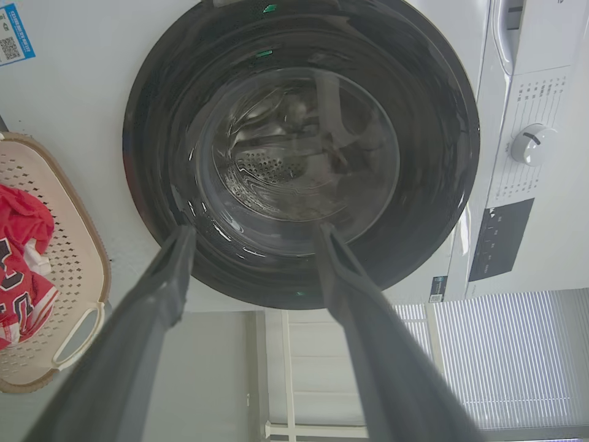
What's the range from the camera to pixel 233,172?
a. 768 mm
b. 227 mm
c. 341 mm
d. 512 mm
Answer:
d. 512 mm
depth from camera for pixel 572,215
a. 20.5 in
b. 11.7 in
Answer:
a. 20.5 in
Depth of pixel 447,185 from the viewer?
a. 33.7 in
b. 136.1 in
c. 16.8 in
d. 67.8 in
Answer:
c. 16.8 in
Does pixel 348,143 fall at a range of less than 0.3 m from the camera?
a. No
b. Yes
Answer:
a. No
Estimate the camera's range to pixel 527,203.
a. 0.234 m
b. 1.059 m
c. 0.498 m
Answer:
c. 0.498 m
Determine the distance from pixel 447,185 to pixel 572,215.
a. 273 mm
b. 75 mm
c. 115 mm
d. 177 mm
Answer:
a. 273 mm
